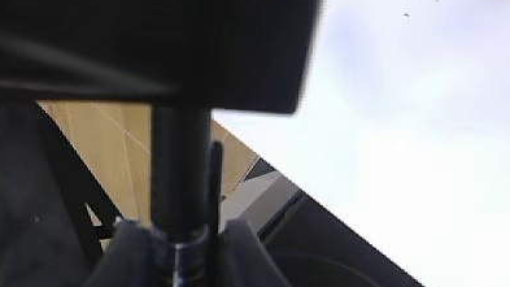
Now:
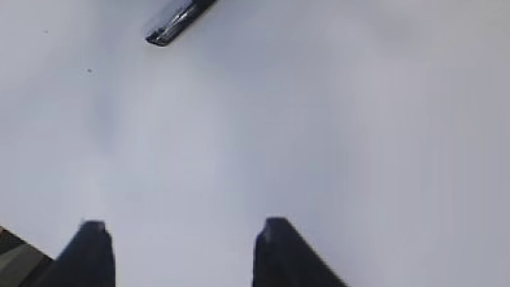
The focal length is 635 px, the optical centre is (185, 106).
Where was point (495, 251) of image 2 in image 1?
out of view
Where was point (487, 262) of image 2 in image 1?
out of view
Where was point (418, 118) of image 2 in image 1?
out of view
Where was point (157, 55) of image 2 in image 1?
out of view
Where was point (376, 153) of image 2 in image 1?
out of view
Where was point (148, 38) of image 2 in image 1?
out of view
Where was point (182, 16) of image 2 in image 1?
out of view
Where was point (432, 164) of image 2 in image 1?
out of view
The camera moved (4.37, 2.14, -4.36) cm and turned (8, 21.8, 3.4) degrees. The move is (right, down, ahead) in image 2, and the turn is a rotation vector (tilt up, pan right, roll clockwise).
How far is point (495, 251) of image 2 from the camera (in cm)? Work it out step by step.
In image 1: out of view, so can't triangulate
Depth by eye ≈ 37.1 cm
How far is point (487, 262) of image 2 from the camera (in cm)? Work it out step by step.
In image 1: out of view, so can't triangulate
Depth by eye ≈ 37.1 cm
